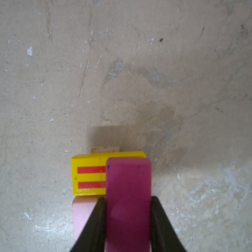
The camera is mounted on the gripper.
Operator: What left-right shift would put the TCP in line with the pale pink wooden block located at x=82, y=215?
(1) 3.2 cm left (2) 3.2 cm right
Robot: (1) 3.2 cm left
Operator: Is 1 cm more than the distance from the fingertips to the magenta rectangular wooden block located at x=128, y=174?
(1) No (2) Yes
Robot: (1) No
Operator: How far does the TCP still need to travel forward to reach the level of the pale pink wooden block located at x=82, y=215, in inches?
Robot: 0.3 in
